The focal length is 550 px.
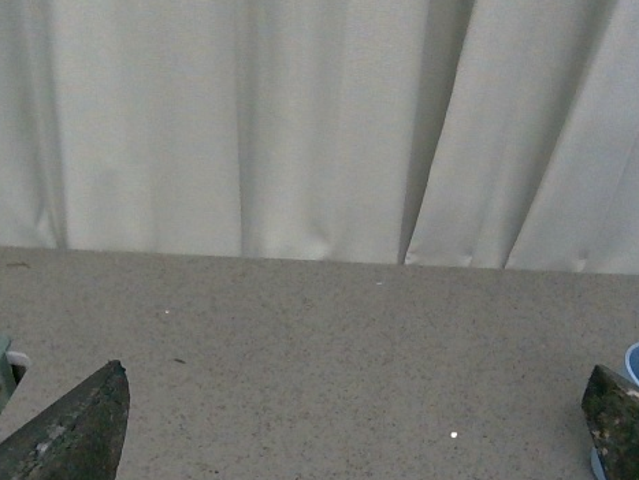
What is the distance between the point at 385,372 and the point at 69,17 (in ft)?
1.452

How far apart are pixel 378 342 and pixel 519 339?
0.150 metres

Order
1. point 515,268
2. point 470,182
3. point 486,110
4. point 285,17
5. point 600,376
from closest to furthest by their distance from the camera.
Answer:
1. point 600,376
2. point 285,17
3. point 486,110
4. point 470,182
5. point 515,268

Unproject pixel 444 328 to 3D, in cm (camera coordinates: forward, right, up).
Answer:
(56.7, 12.9, -9.3)

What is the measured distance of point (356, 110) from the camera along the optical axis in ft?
1.869

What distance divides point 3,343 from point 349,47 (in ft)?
1.374

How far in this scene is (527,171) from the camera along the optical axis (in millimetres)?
629

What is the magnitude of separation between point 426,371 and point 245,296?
20.7 cm

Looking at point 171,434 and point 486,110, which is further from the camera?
point 486,110

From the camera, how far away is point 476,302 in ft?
2.009

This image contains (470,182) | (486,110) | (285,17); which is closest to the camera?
(285,17)

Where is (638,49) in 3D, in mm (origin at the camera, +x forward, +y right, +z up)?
(543, 305, 181)

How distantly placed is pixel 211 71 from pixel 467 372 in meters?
0.380

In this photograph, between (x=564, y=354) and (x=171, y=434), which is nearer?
(x=171, y=434)

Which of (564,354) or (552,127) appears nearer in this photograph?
(564,354)

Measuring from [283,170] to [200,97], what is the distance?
0.381 feet

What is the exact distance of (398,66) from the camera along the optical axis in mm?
547

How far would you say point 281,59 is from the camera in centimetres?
54.9

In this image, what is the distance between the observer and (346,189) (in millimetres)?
616

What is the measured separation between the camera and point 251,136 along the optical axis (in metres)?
0.588

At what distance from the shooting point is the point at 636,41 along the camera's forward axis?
0.540 metres

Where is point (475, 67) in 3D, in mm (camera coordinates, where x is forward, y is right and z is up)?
(545, 150, 166)

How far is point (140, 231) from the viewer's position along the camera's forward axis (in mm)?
634
